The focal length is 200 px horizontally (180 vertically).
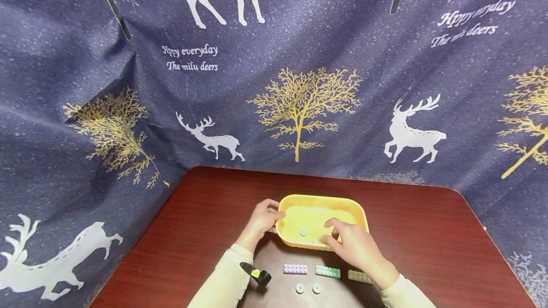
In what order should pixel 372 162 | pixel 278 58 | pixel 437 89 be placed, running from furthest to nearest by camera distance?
1. pixel 372 162
2. pixel 437 89
3. pixel 278 58

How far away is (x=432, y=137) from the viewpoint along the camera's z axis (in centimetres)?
57.2

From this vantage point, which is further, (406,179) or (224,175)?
(224,175)

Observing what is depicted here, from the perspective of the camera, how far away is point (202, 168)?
0.849 metres

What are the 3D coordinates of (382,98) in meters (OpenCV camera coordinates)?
(0.260, -0.150, 0.488)

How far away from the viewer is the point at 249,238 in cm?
46.5

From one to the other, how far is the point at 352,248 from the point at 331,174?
0.355 meters

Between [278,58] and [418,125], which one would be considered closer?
[278,58]

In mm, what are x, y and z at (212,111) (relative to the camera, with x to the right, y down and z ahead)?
(-169, -130, 546)

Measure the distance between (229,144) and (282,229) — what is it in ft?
1.149

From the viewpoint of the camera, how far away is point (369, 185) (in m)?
0.732

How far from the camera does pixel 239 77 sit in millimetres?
461

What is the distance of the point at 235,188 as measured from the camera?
29.77 inches

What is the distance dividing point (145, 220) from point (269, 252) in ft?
1.254

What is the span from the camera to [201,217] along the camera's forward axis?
65.6 cm

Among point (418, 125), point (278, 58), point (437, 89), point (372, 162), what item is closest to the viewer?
point (278, 58)

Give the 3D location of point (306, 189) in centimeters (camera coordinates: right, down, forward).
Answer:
(11.6, 14.4, 74.4)

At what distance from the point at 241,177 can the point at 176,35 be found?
545 mm

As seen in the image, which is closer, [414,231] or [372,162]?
[414,231]

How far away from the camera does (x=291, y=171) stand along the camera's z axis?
77.0 cm

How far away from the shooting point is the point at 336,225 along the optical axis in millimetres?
477

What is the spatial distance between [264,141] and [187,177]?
1.244 ft

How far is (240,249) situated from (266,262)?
0.430ft
